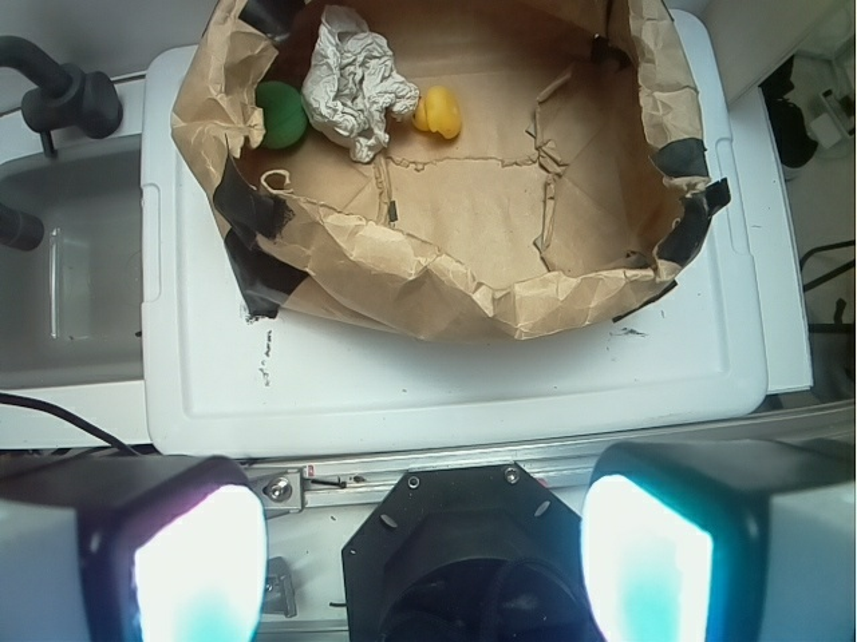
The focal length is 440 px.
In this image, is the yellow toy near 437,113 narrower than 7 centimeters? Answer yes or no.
yes
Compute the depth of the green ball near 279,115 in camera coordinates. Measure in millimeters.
280 millimeters
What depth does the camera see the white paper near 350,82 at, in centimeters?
27.0 centimeters
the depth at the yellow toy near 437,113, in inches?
11.2 inches
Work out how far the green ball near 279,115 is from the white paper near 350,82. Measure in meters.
0.051 meters
